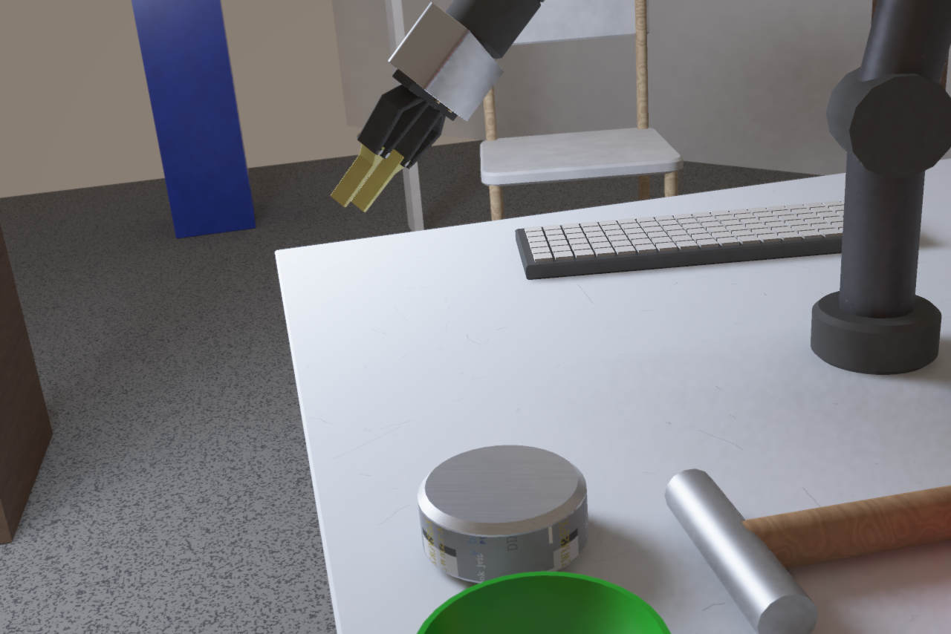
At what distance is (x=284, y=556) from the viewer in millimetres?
1644

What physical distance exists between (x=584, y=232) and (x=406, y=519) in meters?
0.51

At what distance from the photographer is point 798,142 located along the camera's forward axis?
383.8 cm

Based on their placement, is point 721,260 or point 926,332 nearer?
point 926,332

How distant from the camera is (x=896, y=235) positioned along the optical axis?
0.64 metres

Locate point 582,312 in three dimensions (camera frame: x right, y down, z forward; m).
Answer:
(0.087, -0.004, 0.816)

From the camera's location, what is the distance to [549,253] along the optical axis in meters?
0.92

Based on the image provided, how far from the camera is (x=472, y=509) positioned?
476mm

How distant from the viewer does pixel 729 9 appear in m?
3.87

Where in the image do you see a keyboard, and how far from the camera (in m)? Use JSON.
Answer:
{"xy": [681, 240], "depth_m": 0.926}

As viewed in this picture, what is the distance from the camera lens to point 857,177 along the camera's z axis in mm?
641

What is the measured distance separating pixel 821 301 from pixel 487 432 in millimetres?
260

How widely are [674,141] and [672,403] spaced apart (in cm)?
375.1

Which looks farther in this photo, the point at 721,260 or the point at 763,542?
the point at 721,260

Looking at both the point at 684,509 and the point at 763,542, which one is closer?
the point at 763,542

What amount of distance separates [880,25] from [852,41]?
3.26 metres

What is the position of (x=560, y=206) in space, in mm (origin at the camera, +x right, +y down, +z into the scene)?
(314, -410, 3676)

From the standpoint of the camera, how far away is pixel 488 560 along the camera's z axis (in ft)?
1.53
